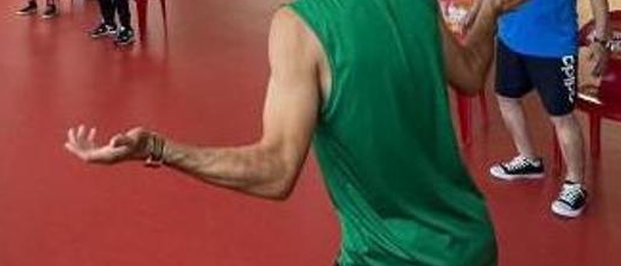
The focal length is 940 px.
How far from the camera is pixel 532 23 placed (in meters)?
4.22

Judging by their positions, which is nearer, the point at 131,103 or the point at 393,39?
the point at 393,39

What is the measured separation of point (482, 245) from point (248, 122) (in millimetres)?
4077

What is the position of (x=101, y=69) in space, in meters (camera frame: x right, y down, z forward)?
(-1.70, -0.51, 7.50)

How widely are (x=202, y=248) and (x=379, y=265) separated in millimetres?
2182

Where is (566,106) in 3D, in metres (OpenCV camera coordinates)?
(1.08, -0.12, 4.23)

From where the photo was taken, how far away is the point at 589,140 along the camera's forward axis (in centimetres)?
537

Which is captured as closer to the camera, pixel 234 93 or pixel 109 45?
pixel 234 93

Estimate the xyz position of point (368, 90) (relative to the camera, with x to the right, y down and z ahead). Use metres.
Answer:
(0.10, -0.07, 1.65)

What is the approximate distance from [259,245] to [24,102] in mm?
3142

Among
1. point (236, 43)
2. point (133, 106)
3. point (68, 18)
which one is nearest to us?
point (133, 106)

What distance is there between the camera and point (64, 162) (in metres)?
5.08

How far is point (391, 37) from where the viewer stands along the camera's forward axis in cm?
169

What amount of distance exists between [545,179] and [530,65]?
751 mm

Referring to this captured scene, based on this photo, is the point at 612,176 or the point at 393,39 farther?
the point at 612,176

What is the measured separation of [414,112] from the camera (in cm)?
172

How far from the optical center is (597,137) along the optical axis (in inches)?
196

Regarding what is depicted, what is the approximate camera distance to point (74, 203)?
442 cm

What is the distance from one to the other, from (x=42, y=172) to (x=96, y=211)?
2.44 feet

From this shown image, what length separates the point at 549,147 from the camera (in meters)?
5.46

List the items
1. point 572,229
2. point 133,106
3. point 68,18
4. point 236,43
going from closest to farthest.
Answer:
point 572,229 → point 133,106 → point 236,43 → point 68,18

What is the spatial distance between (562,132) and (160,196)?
1.84m

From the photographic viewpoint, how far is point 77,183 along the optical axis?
4.74 meters
